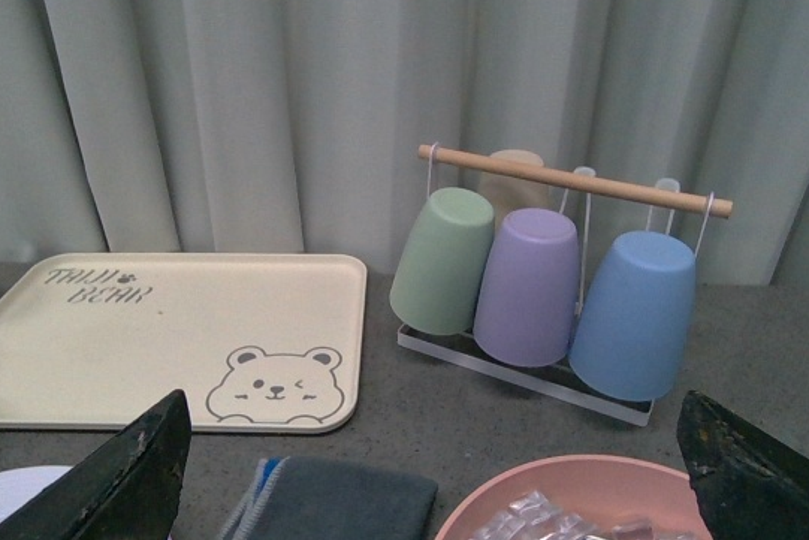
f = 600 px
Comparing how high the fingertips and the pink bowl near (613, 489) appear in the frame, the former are higher.
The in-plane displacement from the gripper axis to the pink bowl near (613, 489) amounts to 12.5 cm right and 19.9 cm down.
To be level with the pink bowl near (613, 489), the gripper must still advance 14.8 cm.
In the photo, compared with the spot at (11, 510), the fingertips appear higher.
